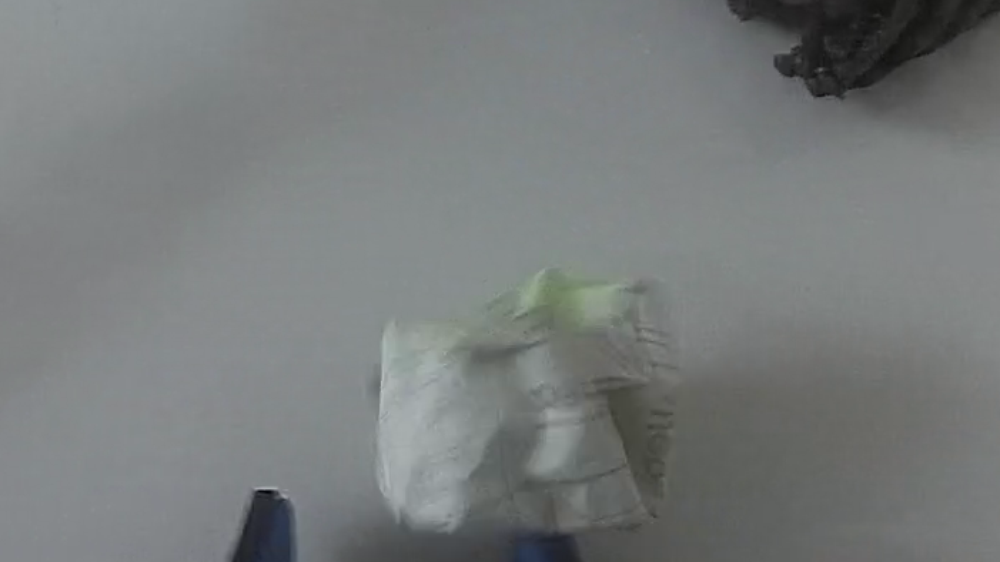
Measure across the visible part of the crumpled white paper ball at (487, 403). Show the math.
Physical size ≈ 3.7 cm
Opposite edges: (377, 403), (671, 403)
Size in the image = 671 - 377 = 294 px
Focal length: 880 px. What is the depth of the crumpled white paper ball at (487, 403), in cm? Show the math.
Distance from the camera = focal length × physical size / size in the image = 880 × 3.7 / 294 = 11.1 cm
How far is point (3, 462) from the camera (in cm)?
14.1
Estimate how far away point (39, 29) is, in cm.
16.8
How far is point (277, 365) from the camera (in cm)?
14.0
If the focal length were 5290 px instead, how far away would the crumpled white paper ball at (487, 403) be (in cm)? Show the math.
Distance from the camera = focal length × physical size / size in the image = 5290 × 3.7 / 294 = 66.6 cm
